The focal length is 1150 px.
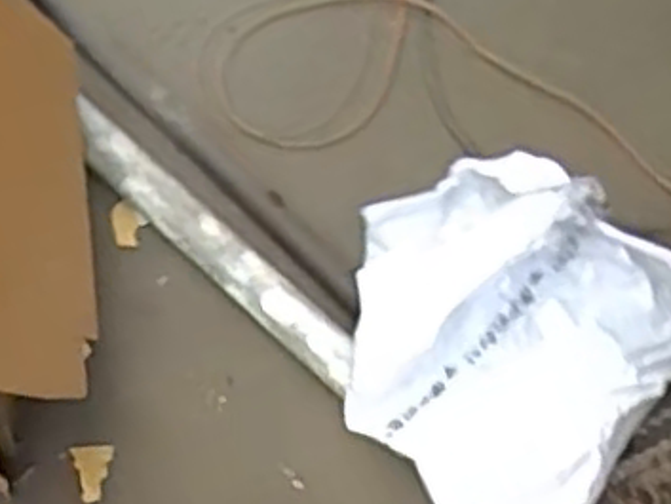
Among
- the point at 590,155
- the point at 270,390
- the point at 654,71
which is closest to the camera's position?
the point at 270,390

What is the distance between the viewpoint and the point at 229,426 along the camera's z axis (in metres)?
1.30

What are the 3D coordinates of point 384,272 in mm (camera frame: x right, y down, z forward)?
(49, 22, 1217)

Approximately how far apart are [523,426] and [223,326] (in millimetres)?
353

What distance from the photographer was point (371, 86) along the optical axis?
4.831ft

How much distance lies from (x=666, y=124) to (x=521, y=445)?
59.2 centimetres

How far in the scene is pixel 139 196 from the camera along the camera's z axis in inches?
52.67

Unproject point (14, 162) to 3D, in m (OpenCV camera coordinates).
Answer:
(-0.318, -0.090, 1.110)

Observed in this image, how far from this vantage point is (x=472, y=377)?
123.6cm

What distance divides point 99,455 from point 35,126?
38.2cm

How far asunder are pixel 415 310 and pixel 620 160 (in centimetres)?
42.1

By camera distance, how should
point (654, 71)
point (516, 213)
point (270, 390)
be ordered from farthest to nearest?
1. point (654, 71)
2. point (270, 390)
3. point (516, 213)

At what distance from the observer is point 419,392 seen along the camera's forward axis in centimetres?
121.5

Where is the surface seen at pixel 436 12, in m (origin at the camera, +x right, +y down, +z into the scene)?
(0.127, -0.312, 1.547)

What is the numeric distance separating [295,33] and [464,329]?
0.50 meters

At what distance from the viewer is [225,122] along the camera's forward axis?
1427mm

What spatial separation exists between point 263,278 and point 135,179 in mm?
195

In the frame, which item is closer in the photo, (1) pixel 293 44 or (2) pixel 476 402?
(2) pixel 476 402

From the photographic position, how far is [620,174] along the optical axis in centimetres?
147.4

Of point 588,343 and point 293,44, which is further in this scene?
point 293,44

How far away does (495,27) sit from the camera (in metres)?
1.62

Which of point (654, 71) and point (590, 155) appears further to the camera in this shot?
point (654, 71)

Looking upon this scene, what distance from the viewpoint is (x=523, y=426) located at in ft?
4.09
